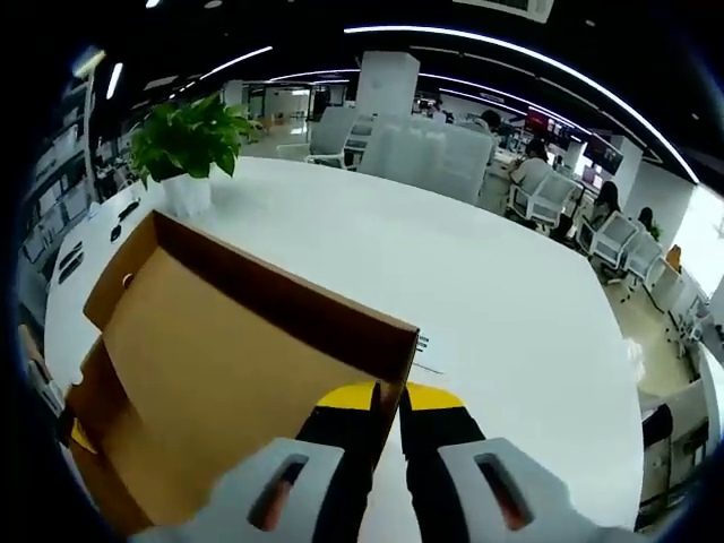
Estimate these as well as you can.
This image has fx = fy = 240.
- Depth of the surface at x=403, y=327 from the viewer? Reply in plain English.
- Close to 11.2 centimeters.
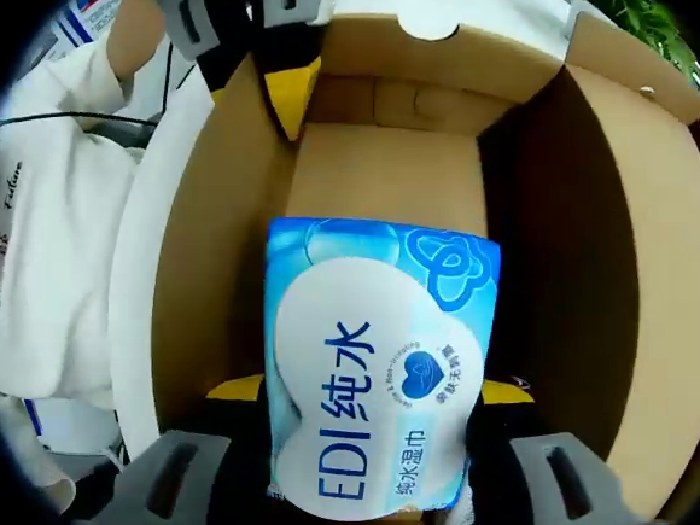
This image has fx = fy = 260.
- Depth of the surface at x=345, y=237 from the viewer? Reply in plain English.
- Close to 7.3 centimeters.
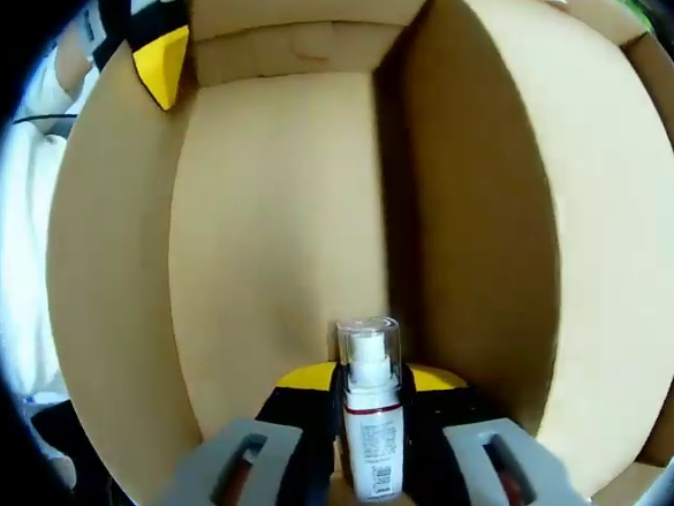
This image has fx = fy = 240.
- Depth of the surface at x=409, y=121 from the viewer? Reply in plain English.
- Close to 12.1 centimeters.
